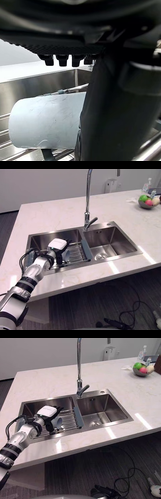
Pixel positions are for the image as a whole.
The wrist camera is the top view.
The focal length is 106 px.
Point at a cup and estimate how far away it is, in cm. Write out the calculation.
Pixel: (46, 124)
Edges: (46, 148), (47, 96)
Span in pixels = sqrt((47 - 46)**2 + (148 - 96)**2) = 52 px
Actual span ~ 6.4 cm
Distance from the camera = focal length * actual span / span in pixels = 106 * 6.4 / 52 = 13.0 cm
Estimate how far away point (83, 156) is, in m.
0.079
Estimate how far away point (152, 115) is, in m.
0.050
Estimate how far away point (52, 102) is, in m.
0.136
